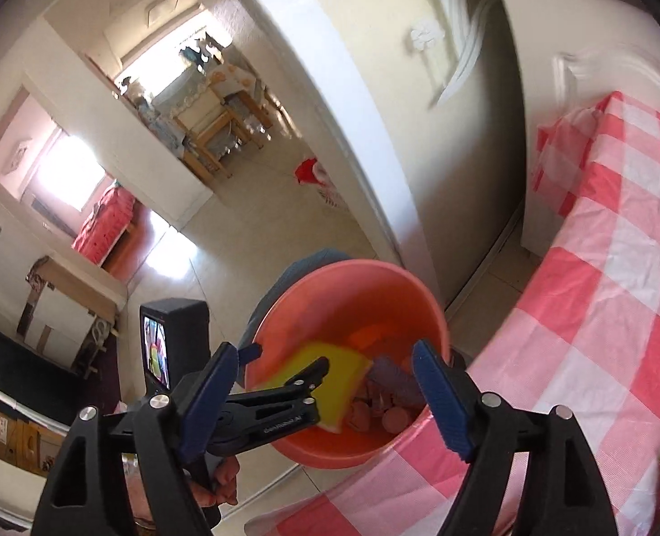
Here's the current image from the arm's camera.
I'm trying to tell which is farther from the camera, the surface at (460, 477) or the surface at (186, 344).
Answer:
The surface at (186, 344).
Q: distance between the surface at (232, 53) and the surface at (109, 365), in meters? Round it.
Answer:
2.85 metres.
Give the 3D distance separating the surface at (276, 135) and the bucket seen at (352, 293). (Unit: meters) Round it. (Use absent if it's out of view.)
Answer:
2.06 metres.
